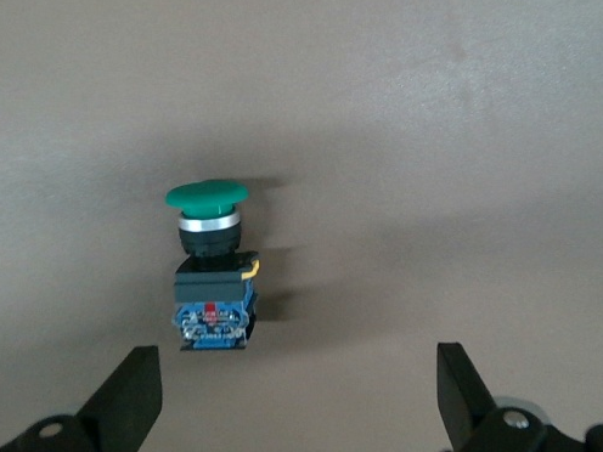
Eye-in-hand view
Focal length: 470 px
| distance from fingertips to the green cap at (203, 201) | 0.09 meters |
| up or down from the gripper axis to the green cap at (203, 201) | up |
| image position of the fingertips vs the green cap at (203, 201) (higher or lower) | lower |
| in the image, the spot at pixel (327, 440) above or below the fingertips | below |
